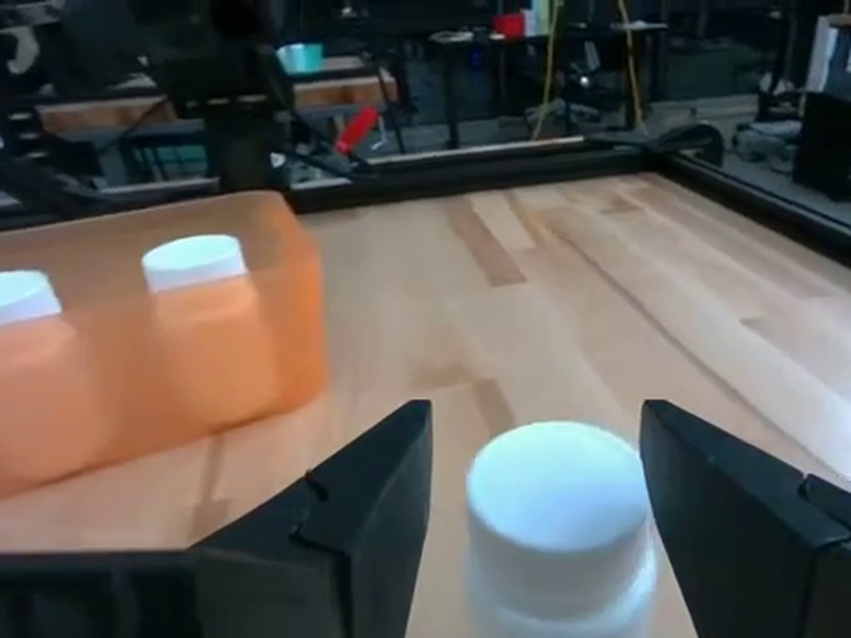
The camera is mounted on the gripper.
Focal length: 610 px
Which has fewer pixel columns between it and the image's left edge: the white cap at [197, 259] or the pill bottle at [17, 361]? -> the pill bottle
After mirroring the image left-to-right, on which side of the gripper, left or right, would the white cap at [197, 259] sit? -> right
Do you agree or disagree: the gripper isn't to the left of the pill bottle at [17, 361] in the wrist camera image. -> agree
